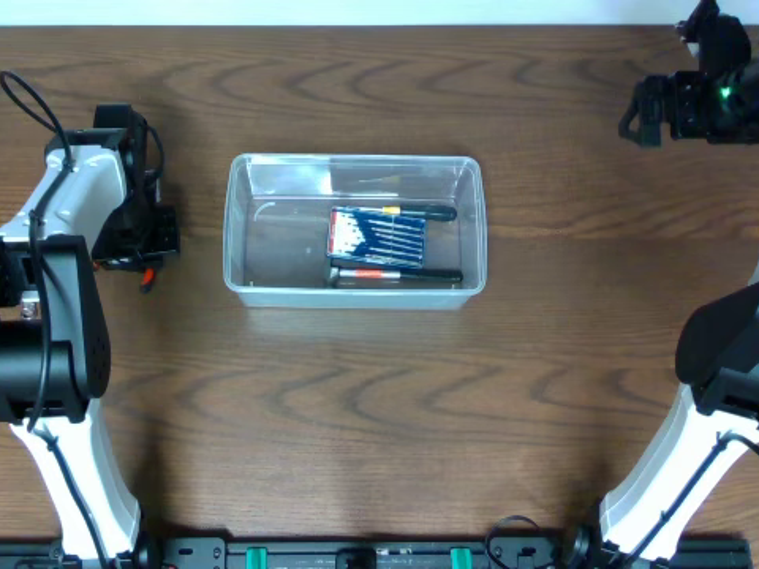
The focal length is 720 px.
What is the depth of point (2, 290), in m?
0.56
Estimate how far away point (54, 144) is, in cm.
68.8
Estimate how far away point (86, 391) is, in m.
0.53
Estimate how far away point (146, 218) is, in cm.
81.6
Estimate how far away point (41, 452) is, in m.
0.58
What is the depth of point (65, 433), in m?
0.57
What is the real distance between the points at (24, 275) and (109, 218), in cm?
23.9
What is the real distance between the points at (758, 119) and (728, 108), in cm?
2.7
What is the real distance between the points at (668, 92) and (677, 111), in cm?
2.4
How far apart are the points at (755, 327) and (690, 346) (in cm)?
8.2
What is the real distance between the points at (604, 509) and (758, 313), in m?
0.29
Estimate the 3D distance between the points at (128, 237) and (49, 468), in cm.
30.6
